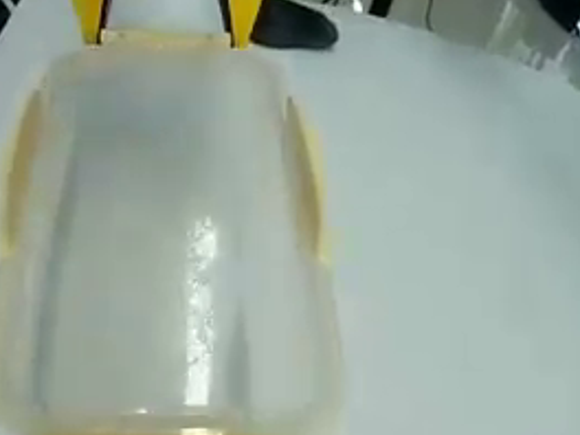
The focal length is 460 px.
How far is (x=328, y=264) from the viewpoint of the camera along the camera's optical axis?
0.944 feet

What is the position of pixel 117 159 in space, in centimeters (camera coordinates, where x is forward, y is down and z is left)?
(19.8, -2.7, 7.7)

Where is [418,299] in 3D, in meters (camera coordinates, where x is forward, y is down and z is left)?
(0.298, 0.053, -0.087)

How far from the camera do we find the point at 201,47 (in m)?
0.214

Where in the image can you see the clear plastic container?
[163, 258]

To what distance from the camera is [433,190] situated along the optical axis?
0.366 meters

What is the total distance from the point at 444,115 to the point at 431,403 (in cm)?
28.3

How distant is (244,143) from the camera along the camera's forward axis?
0.711 feet

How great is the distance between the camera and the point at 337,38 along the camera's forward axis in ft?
1.459

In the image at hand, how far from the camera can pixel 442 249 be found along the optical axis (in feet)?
1.086

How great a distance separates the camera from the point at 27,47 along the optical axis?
34.0cm

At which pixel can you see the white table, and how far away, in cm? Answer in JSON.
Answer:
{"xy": [504, 280], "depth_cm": 33.4}

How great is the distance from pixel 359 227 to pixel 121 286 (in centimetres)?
18.4

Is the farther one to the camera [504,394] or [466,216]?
[466,216]

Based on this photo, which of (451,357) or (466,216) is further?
(466,216)

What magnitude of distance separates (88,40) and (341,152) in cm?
21.3

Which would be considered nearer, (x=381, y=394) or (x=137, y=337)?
(x=137, y=337)

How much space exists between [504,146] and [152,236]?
392mm

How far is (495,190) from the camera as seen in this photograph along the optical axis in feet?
1.297
